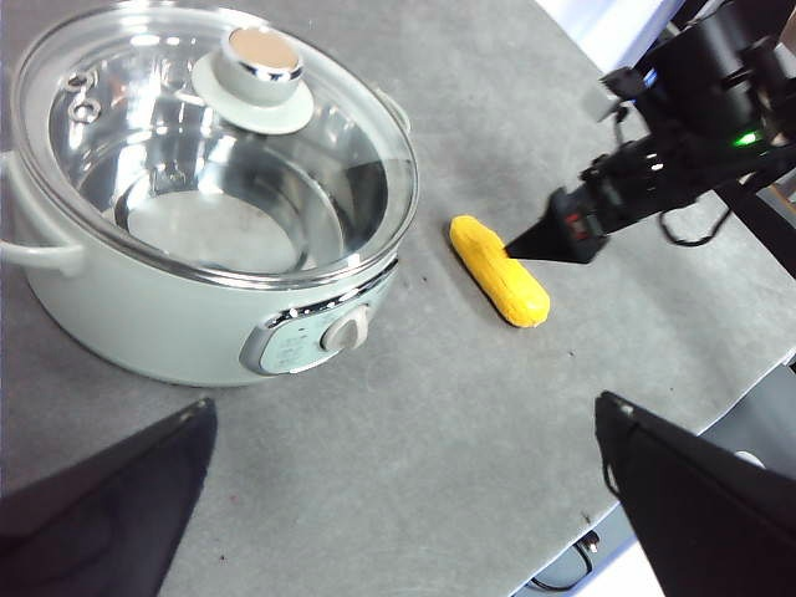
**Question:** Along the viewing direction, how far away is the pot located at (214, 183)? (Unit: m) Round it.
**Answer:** 0.45

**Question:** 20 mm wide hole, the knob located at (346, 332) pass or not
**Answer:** no

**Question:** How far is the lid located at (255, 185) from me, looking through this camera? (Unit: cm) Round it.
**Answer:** 45

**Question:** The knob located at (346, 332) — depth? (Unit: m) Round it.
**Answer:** 0.35

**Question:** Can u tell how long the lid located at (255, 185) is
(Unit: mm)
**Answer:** 233

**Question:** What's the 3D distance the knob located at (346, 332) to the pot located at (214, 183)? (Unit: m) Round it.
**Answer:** 0.19

